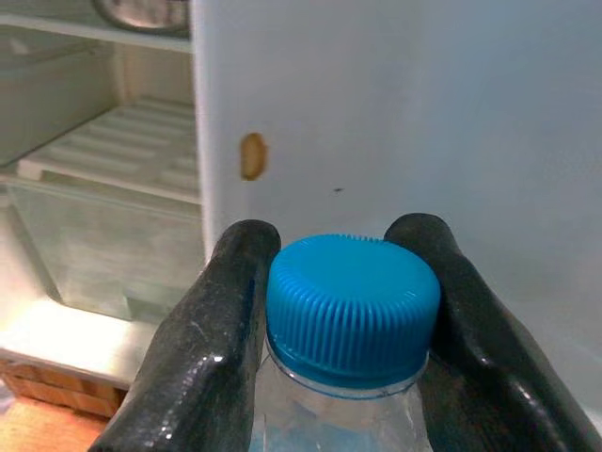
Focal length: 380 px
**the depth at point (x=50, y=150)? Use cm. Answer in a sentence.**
From where the picture was taken, point (x=50, y=150) is about 46.0 centimeters away.

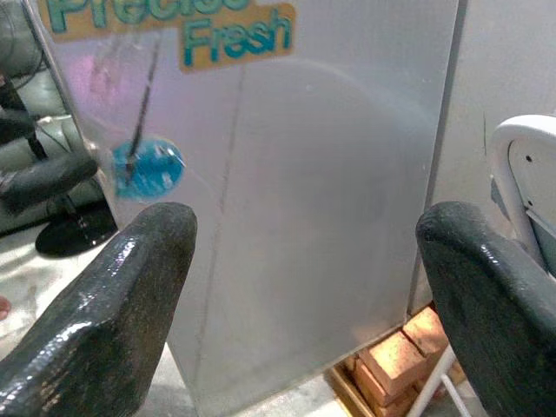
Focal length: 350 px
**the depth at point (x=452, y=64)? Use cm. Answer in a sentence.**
From where the picture was taken, point (x=452, y=64) is about 45.8 centimeters away.

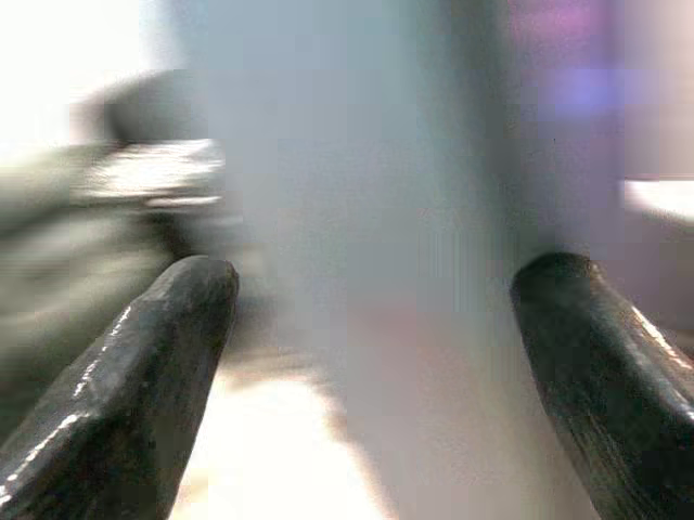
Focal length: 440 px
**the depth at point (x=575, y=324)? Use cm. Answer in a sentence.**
From where the picture was taken, point (x=575, y=324) is about 7.5 centimeters away.

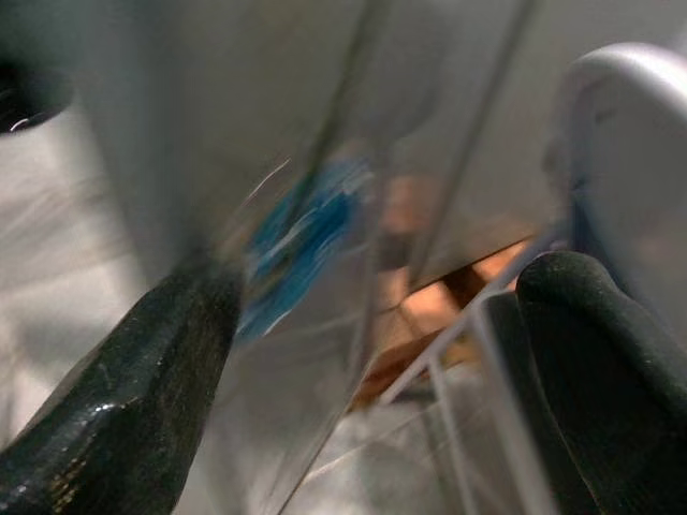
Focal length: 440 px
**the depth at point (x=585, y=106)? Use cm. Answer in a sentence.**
From where the picture was taken, point (x=585, y=106) is about 31.5 centimeters away.

